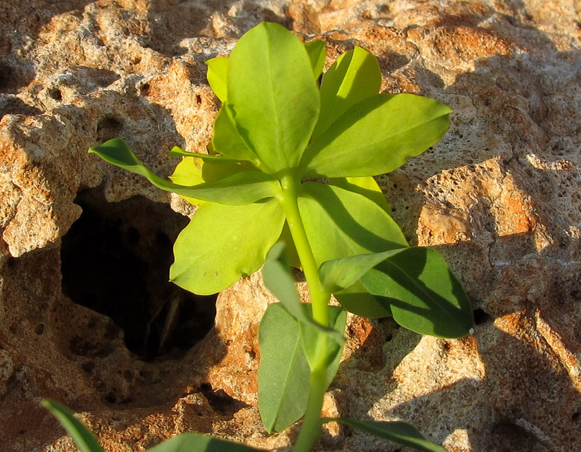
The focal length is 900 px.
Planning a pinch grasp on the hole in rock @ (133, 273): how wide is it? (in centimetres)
3.4 cm.

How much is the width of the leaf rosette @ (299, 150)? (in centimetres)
6.2 cm.

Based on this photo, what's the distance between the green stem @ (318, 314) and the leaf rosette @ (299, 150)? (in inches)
1.2 in.

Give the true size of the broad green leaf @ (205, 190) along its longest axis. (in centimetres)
3.4 cm.

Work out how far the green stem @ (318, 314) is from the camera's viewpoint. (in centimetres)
15.4 cm.

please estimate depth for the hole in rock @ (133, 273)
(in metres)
0.230 m.

